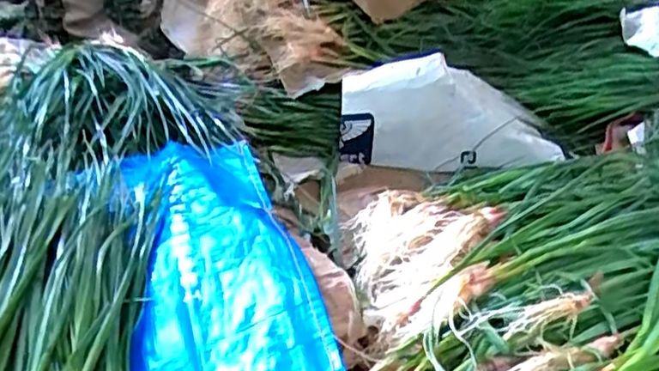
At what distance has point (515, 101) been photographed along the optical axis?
1.424 metres

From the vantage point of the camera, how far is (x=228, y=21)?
1463 mm

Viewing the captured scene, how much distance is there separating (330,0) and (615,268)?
1013 mm

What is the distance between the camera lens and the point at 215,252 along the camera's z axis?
0.747 metres

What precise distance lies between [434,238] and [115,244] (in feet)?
1.309

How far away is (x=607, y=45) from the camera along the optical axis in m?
1.494

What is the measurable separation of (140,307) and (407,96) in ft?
2.488

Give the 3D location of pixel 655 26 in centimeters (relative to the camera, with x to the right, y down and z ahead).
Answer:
(76.7, -37.5, 149.5)

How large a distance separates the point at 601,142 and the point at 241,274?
3.109ft

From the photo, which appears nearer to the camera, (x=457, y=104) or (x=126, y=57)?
(x=126, y=57)

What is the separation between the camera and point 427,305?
0.634 meters

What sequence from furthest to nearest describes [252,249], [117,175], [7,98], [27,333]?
[7,98] → [117,175] → [252,249] → [27,333]

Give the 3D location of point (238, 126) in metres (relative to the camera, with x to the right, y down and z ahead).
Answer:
(-0.181, -0.117, 1.260)

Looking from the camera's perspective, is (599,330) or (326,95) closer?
(599,330)

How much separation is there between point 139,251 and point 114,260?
31mm

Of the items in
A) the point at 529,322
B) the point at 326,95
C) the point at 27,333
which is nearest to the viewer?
the point at 529,322

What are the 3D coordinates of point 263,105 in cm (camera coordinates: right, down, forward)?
(-13.3, -16.2, 128.5)

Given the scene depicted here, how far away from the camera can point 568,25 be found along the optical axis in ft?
5.223

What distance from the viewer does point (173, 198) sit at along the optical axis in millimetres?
870

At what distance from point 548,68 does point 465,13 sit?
35.9cm

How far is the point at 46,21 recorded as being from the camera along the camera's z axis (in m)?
1.587

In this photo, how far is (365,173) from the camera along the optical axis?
1.338 m

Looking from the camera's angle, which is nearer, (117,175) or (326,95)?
(117,175)
